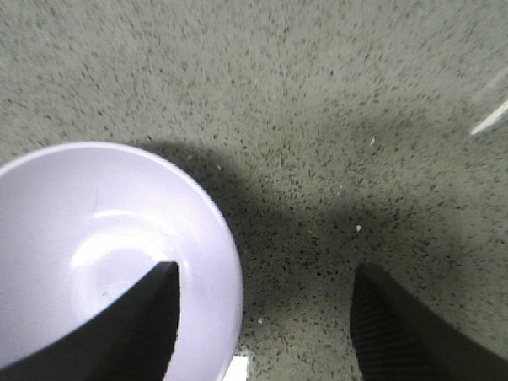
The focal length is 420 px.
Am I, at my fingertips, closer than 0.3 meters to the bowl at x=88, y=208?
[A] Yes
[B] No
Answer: A
